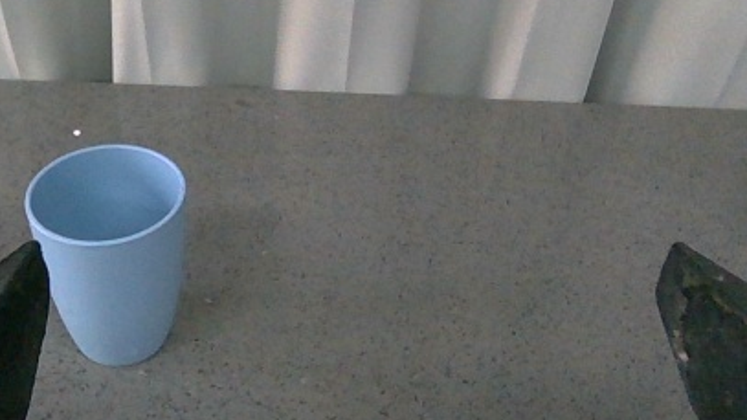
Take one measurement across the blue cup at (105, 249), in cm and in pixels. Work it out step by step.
Physical span: about 11.9 cm
Endpoints: (105, 145), (105, 364)
Apparent span = 364 - 145 = 219 px
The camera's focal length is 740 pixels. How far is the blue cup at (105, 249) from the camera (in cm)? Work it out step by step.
Distance = focal length * physical span / apparent span = 740 * 11.9 / 219 = 40.2 cm
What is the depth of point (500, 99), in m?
0.677
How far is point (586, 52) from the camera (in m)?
0.643
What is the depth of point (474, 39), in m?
0.665
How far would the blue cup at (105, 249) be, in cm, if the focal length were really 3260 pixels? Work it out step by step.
Distance = focal length * physical span / apparent span = 3260 * 11.9 / 219 = 177.1 cm
